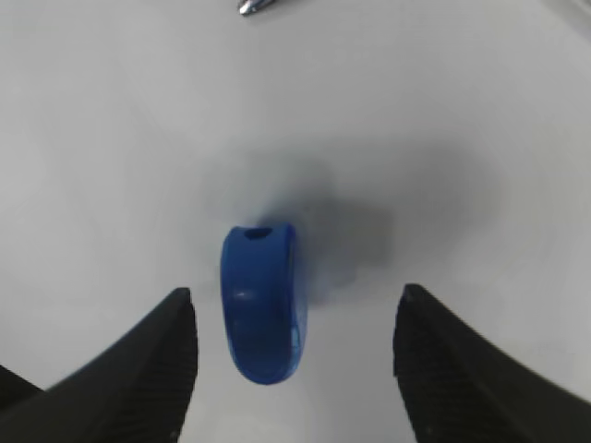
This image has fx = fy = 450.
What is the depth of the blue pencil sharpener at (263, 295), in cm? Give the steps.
True size ≈ 4.3 cm
Edges: (256, 226), (273, 384)
Size in the image = √((273 − 256)² + (384 − 226)²) = 159 px
Depth = focal length × true size / size in the image = 450 × 4.3 / 159 = 12.2 cm
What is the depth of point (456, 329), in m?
0.093
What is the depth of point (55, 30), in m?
0.127
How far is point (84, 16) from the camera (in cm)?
12.5
